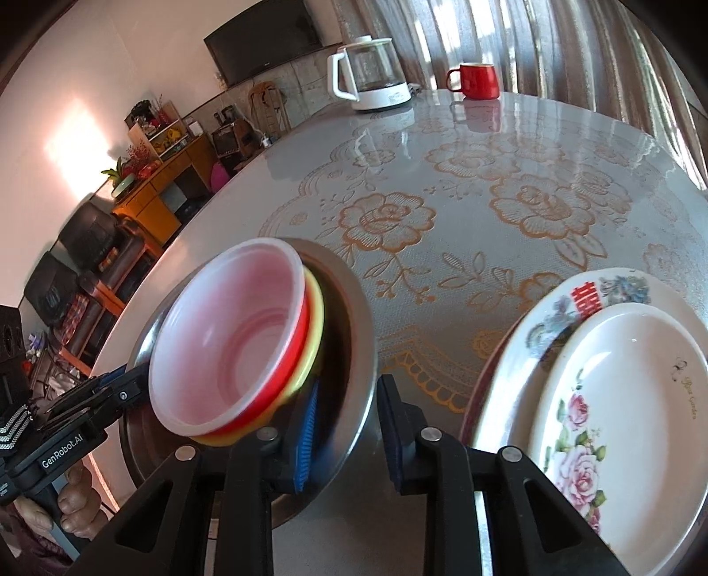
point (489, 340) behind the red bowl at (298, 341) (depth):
41 millimeters
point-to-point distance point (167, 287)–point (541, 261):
394 millimeters
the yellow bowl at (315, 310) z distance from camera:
114 millimeters
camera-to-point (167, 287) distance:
290 millimeters
